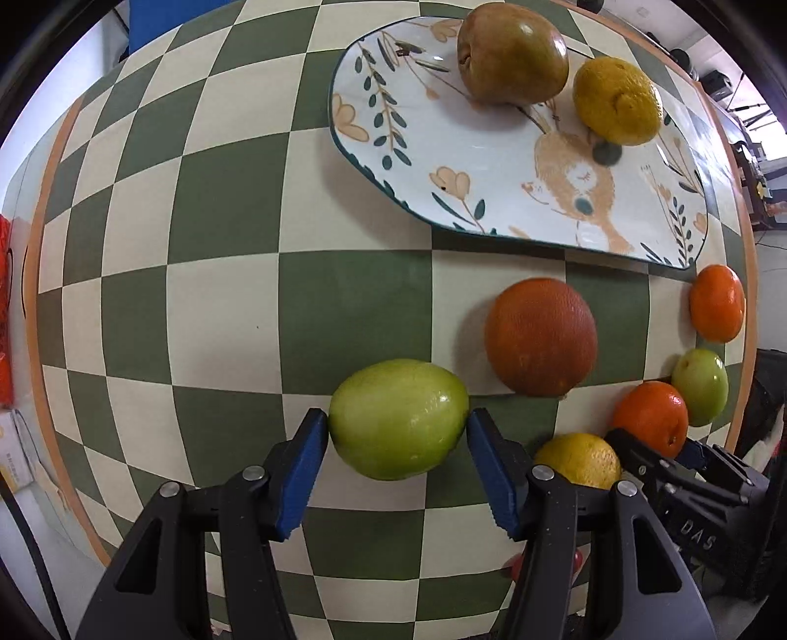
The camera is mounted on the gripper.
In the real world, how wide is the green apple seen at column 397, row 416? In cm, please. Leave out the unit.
5.5
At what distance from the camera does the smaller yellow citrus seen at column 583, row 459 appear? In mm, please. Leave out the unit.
121
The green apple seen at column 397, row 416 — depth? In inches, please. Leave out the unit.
4.0
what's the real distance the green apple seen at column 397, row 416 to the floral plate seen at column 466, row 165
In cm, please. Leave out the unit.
12.7
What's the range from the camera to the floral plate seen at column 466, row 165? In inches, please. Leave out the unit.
5.4
